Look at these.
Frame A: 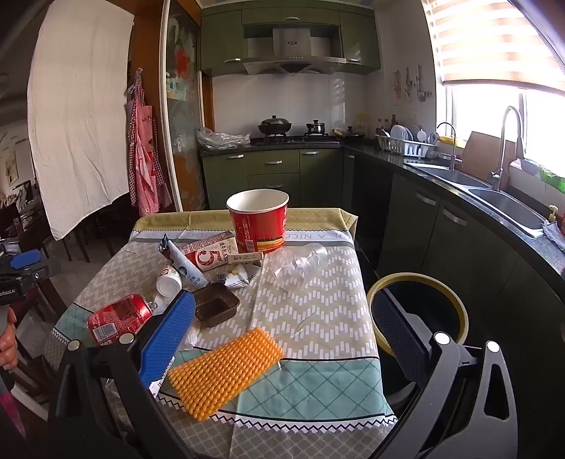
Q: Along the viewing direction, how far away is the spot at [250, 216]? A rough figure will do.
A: 16 inches
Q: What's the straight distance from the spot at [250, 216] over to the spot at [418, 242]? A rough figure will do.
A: 32 inches
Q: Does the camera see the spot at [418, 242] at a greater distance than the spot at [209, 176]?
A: no
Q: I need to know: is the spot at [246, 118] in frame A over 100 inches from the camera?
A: no
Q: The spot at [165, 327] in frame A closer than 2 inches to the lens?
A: no
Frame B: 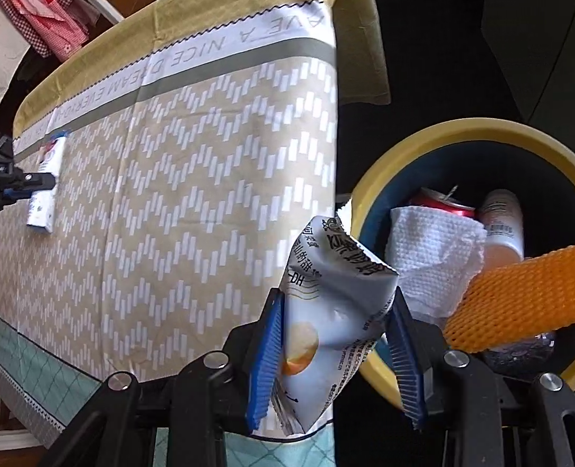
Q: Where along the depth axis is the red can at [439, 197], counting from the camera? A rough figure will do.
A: 10 inches
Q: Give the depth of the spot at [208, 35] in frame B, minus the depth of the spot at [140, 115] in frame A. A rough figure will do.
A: -31 inches
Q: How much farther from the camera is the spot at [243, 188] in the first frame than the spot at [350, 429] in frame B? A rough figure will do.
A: 47 inches
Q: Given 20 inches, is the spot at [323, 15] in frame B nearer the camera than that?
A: yes
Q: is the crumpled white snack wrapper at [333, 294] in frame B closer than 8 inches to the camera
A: yes
